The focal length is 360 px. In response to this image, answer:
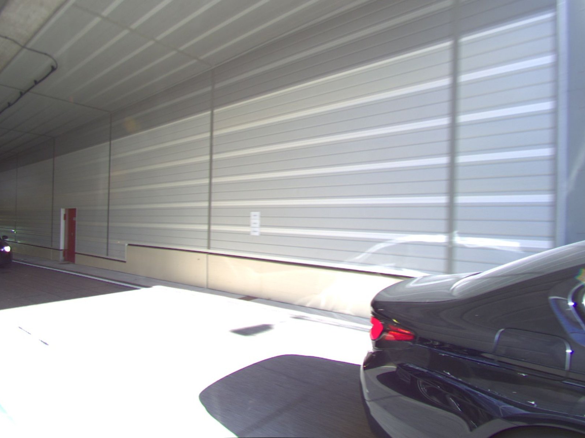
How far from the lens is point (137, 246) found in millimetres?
9969

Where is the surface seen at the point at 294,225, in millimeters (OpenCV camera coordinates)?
(29, 109, 6411)

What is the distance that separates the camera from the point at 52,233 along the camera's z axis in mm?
13998

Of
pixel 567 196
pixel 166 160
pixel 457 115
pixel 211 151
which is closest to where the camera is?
pixel 567 196

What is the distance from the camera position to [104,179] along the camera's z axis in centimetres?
1128

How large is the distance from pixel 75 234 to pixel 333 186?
10619 millimetres

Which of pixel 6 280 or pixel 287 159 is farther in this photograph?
pixel 6 280

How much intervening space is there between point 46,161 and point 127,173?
709 centimetres

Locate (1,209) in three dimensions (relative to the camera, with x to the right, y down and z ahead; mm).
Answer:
(-15711, -507, 18831)

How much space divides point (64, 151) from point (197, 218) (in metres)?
8.69

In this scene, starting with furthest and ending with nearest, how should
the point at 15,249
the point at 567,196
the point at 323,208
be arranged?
the point at 15,249, the point at 323,208, the point at 567,196

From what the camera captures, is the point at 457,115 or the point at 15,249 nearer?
the point at 457,115

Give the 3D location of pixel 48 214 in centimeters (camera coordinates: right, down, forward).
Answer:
(-1005, -17, 1445)

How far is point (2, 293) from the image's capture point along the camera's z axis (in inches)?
298

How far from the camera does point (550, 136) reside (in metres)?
4.17

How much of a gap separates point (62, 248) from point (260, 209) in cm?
1056

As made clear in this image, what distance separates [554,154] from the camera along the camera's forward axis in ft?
13.6

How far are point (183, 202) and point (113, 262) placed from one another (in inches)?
156

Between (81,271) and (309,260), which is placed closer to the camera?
(309,260)

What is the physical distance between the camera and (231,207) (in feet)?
24.5

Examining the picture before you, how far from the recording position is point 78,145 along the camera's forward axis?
41.3ft

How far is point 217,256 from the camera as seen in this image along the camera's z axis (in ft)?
25.3

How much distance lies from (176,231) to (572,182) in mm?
7408
